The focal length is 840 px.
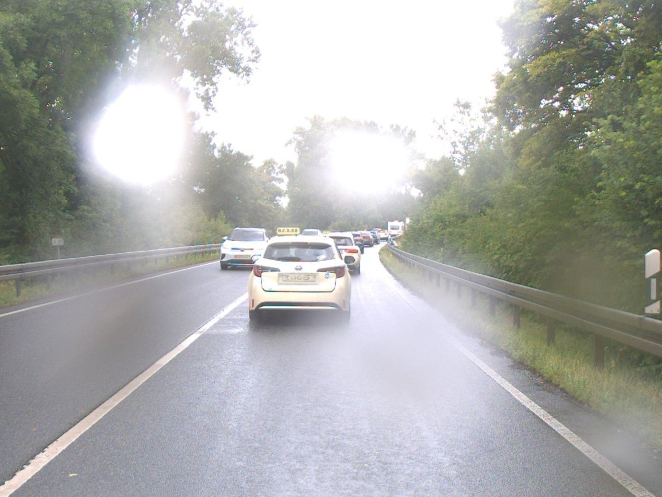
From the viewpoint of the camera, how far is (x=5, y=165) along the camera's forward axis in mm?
26921

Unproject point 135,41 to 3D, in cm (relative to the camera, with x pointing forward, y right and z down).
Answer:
(2662, -625, -627)

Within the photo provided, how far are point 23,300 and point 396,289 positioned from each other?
32.2 feet

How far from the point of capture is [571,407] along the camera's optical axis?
24.7 feet

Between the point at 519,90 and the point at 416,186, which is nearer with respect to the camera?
the point at 519,90

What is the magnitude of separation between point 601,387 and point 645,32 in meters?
10.1

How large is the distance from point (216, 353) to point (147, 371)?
1.46 meters

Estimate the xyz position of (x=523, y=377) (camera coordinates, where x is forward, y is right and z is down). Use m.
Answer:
(9.60, 2.19, 1.40)

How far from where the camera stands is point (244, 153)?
2795 inches

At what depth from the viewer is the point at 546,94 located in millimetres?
19694

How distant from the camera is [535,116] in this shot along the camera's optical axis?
73.6 ft

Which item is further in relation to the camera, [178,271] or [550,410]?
[178,271]

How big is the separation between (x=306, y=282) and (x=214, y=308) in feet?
13.4

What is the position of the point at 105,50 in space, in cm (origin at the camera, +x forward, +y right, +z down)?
(2632, -710, -592)

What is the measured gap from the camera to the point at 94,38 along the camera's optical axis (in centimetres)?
2487

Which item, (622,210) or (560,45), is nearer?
(622,210)

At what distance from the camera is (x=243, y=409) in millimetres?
7326

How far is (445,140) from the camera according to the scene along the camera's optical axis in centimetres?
5762

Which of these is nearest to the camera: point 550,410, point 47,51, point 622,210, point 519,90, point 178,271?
point 550,410

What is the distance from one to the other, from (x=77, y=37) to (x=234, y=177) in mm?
44393

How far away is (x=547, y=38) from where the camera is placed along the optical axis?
19.3m

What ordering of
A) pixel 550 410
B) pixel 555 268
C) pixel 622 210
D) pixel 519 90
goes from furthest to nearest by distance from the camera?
pixel 519 90 → pixel 555 268 → pixel 622 210 → pixel 550 410

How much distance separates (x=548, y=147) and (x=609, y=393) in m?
13.8
